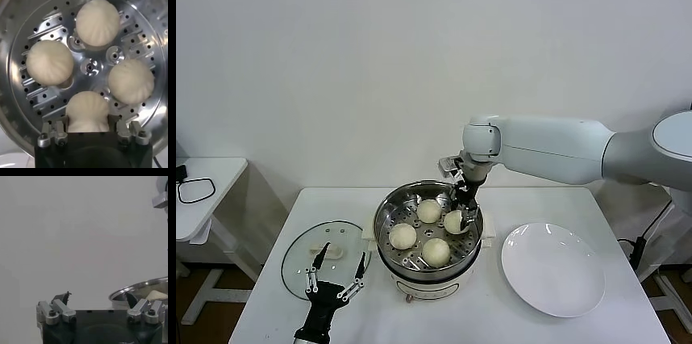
> How far would I have to move to get from the surface at (25, 208) to the surface at (11, 320) in a straight line, in centimeters? Digits only.
42.1
> So which is further, the surface at (167, 277) or the surface at (13, 195)?
surface at (13, 195)
> is the camera less than 31 cm away from the surface at (25, 208)
True or false?
False.
> I want to know how far the surface at (61, 259) is from the camera. Measure in centimeters. Digits only.
59.5
> How far into the scene is the surface at (11, 320), counting from the camera, in centimeters? Digits only.
55.9
> How far away does the surface at (52, 206) sit from the point where this was shot, in centimeters? Digits only.
59.9
> Give the 3D distance separating the surface at (52, 206) and the surface at (61, 259). Measure in centimeters. Digits only.
21.4
> Is the separation between the surface at (41, 278) and the camera under 100 cm? True or false?
True.
